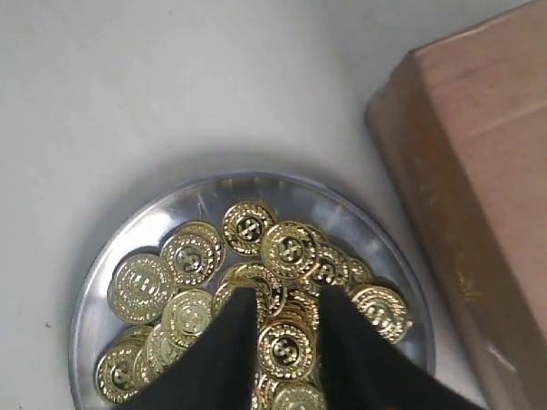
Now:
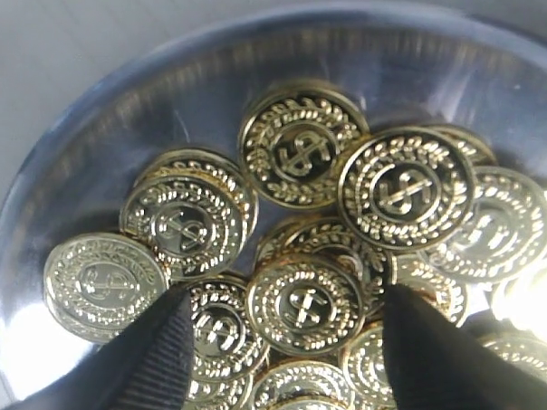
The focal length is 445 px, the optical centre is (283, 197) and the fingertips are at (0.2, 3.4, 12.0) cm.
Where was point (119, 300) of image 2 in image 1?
[148, 293]
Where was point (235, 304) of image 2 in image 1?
[205, 306]
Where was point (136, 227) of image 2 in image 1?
[167, 255]
